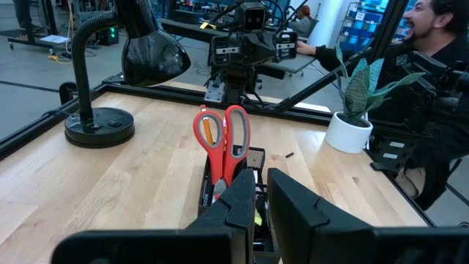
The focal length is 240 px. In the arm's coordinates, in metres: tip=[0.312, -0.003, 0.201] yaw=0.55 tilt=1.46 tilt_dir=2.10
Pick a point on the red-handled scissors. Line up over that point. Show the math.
Red-handled scissors: at (225, 160)
Spot straight below the gripper: below the image
Gap right in the image ≈ -0.008 m
Gap up in the image ≈ 0.163 m
Image right, in the arm's axes = (cos(yaw), sin(yaw)) = (cos(0.55), sin(0.55)) = (0.853, 0.523)
Image up, in the arm's axes = (-sin(yaw), cos(yaw)) = (-0.523, 0.853)
Move = gap right × image right + gap up × image up = -0.008 × (0.853, 0.523) + 0.163 × (-0.523, 0.853) = (-0.092, 0.135) m
Target = tip + move = (0.312, -0.003) + (-0.092, 0.135) = (0.220, 0.132) m
Length of the move = √((-0.092)² + 0.135²) = 0.163 m
Lined up before the move (within 0.02 m)? 0.163 ≥ 0.02, so no
